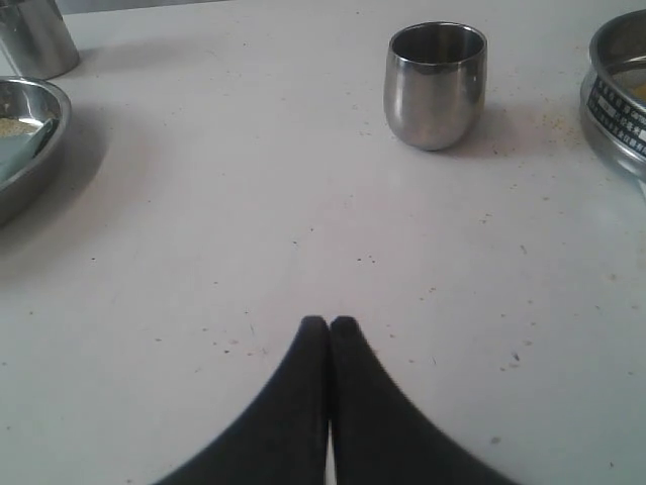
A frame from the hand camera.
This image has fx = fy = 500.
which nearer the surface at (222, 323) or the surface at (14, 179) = the surface at (222, 323)
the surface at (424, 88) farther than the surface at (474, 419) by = 104 millimetres
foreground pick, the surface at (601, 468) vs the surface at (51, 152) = the surface at (601, 468)
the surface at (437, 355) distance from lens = 252 millimetres
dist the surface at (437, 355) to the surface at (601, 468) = 79 millimetres
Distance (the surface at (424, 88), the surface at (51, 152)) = 270 millimetres
